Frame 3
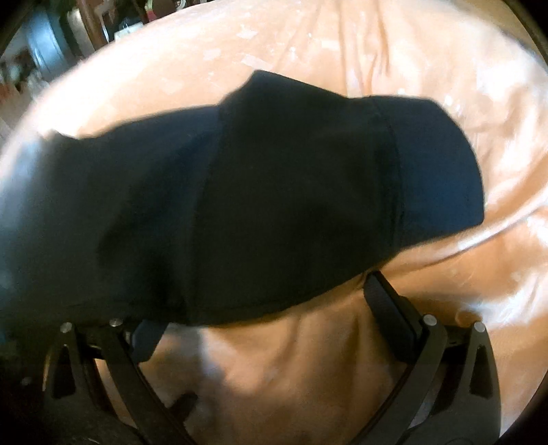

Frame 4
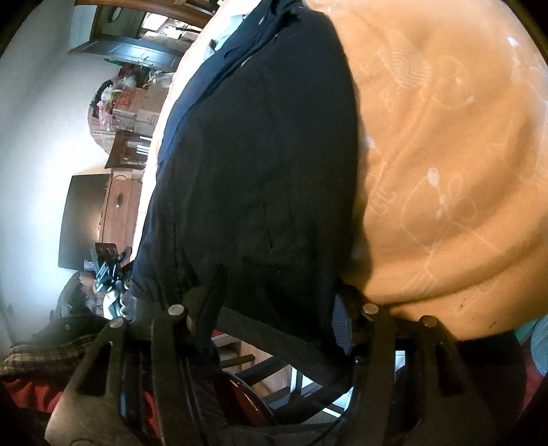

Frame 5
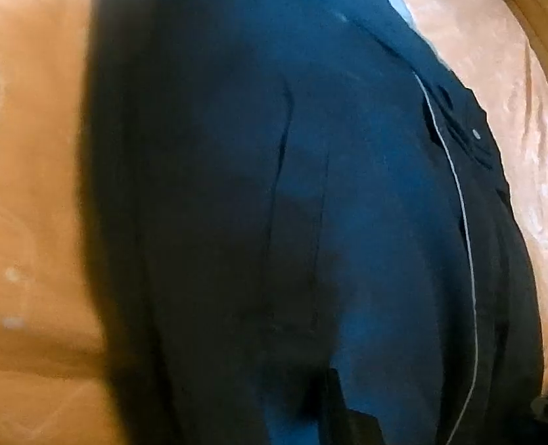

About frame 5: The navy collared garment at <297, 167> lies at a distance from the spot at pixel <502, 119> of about 79.9 cm.
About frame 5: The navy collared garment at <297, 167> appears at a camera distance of 16.1 cm.
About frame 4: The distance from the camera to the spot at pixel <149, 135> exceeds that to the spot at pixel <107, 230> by 47.0 cm.
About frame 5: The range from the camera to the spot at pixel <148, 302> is 10.8 cm.
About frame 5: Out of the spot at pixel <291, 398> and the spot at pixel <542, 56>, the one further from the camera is the spot at pixel <542, 56>.
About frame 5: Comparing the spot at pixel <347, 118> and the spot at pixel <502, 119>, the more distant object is the spot at pixel <502, 119>.
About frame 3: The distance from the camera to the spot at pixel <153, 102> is 22.3 cm.
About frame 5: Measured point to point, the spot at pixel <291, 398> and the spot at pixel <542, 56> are 167.3 cm apart.
